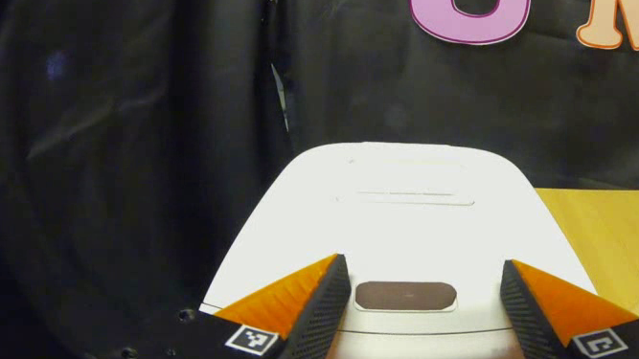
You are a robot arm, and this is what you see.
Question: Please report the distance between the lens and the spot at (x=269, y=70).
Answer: 67.7 centimetres

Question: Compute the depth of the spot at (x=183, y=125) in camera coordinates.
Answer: 54.2 centimetres

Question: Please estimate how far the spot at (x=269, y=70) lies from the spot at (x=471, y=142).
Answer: 49.9 centimetres

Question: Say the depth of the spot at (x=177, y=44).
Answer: 46.5 centimetres

